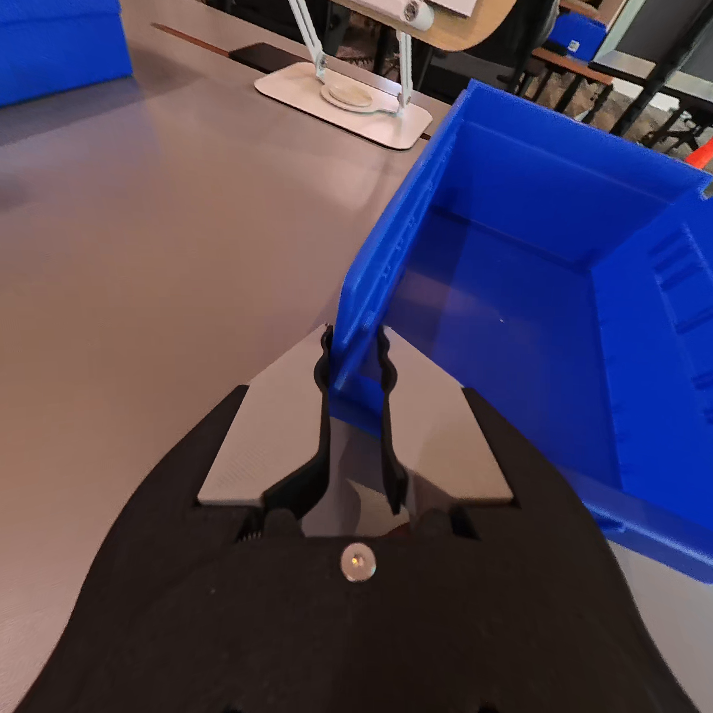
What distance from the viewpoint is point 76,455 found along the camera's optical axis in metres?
0.143

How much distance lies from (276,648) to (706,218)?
1.161 ft

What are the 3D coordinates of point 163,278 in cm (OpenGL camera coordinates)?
(-13.4, 5.4, -20.7)

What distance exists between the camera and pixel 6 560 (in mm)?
120

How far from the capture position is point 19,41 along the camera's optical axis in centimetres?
25.1

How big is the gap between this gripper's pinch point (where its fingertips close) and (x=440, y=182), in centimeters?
23.9

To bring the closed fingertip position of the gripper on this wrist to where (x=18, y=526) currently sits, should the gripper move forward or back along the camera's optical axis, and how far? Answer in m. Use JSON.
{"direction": "back", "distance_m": 0.027}

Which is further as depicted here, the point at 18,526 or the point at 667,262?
the point at 667,262

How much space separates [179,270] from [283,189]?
13.7 cm

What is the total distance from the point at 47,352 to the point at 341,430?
16.8 cm

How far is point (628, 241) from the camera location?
0.937 ft

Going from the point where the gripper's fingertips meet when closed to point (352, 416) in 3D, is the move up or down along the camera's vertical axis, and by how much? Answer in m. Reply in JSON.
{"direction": "down", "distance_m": 0.043}

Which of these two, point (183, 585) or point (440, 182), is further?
point (440, 182)

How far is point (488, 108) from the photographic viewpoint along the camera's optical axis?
25.7 cm

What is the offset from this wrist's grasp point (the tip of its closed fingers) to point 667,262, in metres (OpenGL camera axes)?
(0.245, 0.059, -0.083)

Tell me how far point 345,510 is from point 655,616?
17.1 cm

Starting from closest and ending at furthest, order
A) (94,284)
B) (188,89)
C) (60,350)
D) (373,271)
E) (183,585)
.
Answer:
(183,585), (373,271), (60,350), (94,284), (188,89)

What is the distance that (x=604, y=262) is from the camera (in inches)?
11.93

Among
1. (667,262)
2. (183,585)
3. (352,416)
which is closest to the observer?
(183,585)

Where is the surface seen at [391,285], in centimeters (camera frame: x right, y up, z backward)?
(2.5, 4.9, -20.7)

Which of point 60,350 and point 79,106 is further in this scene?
point 79,106

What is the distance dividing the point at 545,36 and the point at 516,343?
6.006 feet

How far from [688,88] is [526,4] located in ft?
3.928

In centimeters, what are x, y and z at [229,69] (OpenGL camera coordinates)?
(-17.5, 39.6, -41.2)

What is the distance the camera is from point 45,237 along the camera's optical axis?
206mm

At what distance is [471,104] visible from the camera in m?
0.258

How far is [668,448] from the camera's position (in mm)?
175
